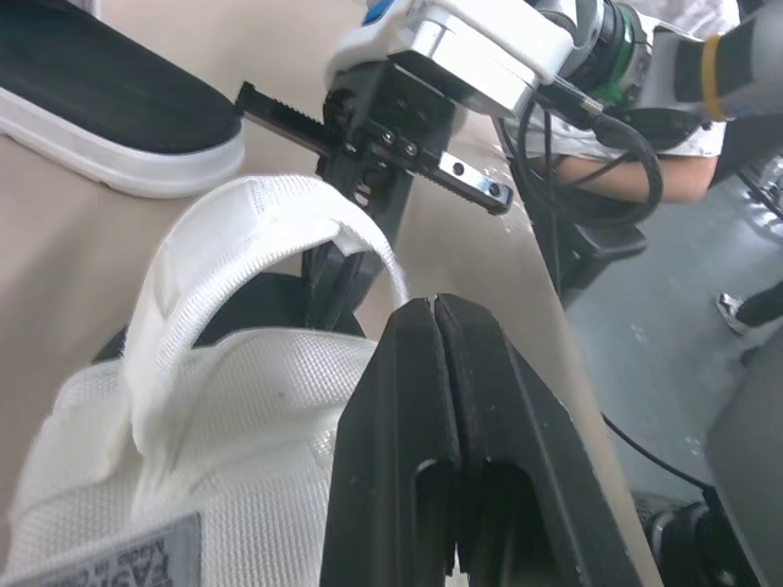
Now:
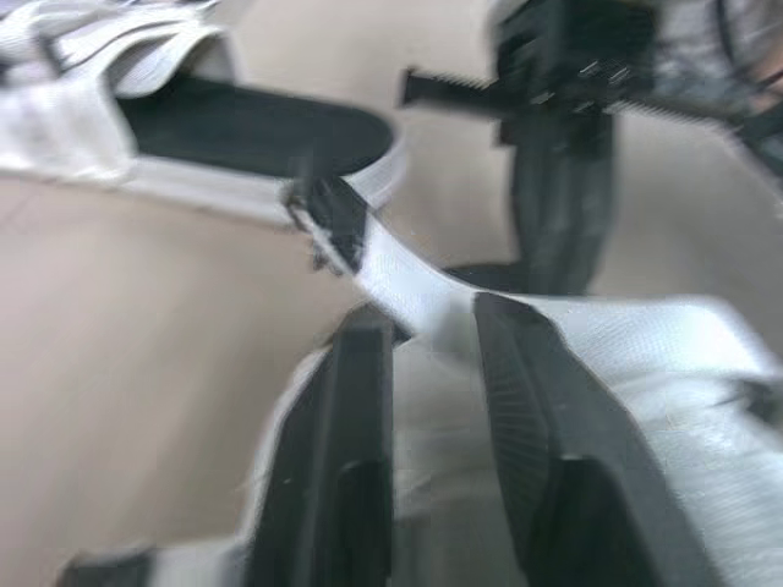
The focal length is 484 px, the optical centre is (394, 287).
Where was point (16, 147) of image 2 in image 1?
out of view
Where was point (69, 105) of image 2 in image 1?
out of view
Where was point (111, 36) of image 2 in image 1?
out of view
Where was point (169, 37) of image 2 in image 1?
out of view
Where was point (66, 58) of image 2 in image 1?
out of view
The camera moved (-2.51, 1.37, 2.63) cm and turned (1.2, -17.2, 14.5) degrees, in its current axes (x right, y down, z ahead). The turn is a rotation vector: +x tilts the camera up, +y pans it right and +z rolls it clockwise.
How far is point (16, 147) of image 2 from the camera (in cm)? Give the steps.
In image 1: out of view, so can't triangulate
Depth by eye ≈ 20.3 cm
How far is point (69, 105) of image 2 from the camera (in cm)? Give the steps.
In image 1: out of view, so can't triangulate
Depth by eye ≈ 19.2 cm
